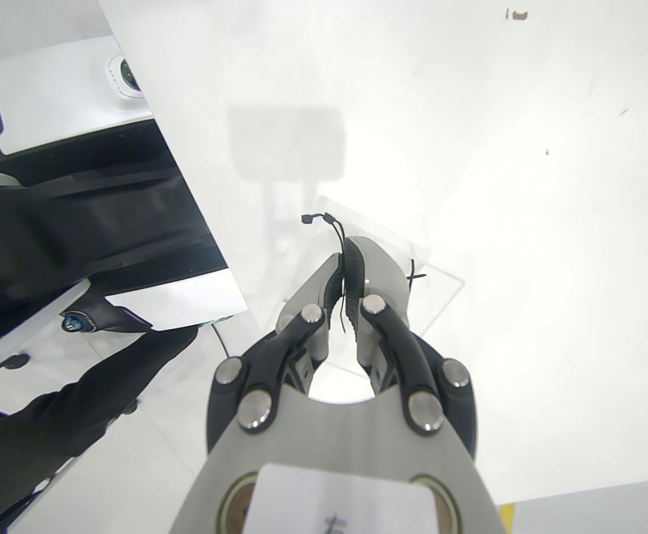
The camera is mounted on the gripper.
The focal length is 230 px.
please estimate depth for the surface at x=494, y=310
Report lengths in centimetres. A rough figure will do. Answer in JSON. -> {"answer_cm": 19}
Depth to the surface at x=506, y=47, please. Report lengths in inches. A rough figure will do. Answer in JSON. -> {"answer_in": 5}
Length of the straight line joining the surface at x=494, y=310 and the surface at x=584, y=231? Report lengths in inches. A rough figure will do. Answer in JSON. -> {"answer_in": 3}
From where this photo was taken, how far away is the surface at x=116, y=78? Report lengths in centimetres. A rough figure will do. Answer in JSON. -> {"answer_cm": 37}
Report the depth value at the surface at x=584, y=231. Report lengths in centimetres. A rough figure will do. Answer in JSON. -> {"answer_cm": 17}
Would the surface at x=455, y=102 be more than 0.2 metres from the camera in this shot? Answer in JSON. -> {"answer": false}
